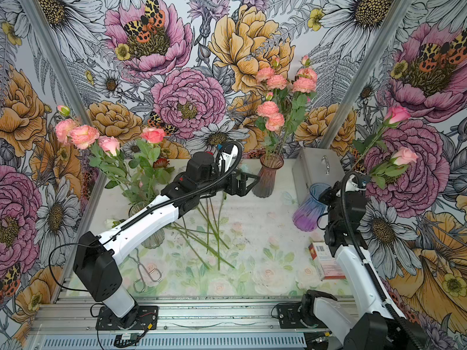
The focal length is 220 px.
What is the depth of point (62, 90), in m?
0.910
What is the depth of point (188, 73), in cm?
91.7
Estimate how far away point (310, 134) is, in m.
1.152
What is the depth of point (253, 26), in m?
0.791
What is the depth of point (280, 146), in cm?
121.4
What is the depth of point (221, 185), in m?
0.634
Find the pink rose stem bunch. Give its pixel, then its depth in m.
(104, 151), 0.666 m
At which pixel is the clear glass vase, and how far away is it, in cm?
(155, 241), 90.2 cm
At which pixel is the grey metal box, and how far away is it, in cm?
(308, 168), 99.5 cm
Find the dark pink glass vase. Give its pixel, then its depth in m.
(269, 162), 0.982 m
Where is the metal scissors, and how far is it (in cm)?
(139, 286), 82.5 cm
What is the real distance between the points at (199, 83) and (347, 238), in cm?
77.7
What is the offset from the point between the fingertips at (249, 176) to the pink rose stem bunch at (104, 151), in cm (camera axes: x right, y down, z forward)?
-44.2, -7.4, -4.0
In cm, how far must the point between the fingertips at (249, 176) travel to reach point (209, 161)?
20.0
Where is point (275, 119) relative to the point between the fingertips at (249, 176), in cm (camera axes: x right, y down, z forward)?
12.0, -21.0, 11.3
